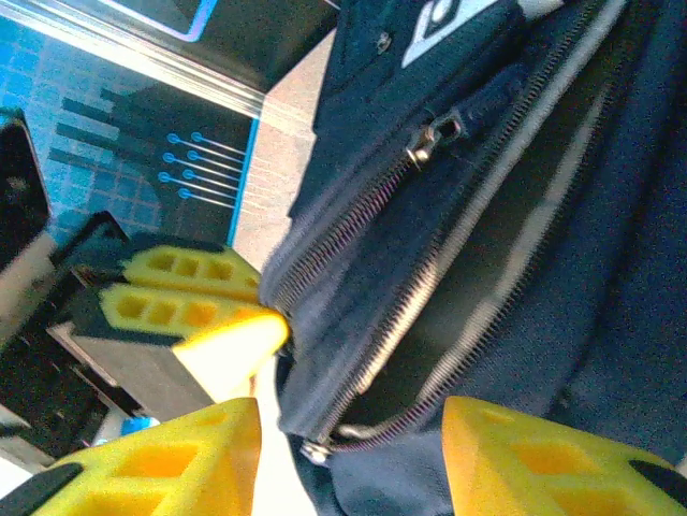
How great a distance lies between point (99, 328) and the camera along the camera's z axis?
0.14 m

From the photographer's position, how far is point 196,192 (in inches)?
30.44

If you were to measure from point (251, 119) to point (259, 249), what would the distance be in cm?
34.2

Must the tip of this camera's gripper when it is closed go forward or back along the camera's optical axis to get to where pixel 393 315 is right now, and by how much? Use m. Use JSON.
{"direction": "forward", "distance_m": 0.022}

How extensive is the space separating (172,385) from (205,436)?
0.09 meters

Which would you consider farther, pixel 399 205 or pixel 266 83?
pixel 266 83

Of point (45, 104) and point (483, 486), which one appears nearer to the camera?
point (483, 486)

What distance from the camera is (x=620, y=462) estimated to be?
62 mm

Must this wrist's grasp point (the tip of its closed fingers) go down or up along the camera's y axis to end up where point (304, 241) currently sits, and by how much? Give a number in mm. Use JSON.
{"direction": "up", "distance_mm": 41}

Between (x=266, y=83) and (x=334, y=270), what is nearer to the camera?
(x=334, y=270)

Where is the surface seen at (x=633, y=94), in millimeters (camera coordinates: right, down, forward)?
(87, -51, 125)

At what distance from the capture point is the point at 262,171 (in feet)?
2.27

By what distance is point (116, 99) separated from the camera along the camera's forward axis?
0.70 m

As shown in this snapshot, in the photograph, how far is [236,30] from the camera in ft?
2.10

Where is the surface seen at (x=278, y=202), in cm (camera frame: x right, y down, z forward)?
(-9.4, -8.4, 59.6)

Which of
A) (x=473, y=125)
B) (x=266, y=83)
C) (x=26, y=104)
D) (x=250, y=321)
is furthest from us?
(x=266, y=83)

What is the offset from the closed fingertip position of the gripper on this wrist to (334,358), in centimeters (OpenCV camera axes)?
(-0.5, -0.5, 3.5)

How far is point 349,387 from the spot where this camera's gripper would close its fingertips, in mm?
31

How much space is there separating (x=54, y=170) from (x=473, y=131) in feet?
2.42

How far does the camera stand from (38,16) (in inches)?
25.09

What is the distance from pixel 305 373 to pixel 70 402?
9.0 centimetres

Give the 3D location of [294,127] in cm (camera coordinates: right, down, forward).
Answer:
(-7.3, -19.5, 60.7)

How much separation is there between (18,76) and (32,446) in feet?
2.37

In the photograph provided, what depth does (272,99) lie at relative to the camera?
0.73 metres

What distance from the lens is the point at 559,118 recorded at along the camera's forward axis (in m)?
0.13

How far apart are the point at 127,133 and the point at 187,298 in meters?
0.68

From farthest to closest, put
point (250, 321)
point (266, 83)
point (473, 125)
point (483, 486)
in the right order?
point (266, 83) > point (250, 321) > point (473, 125) > point (483, 486)
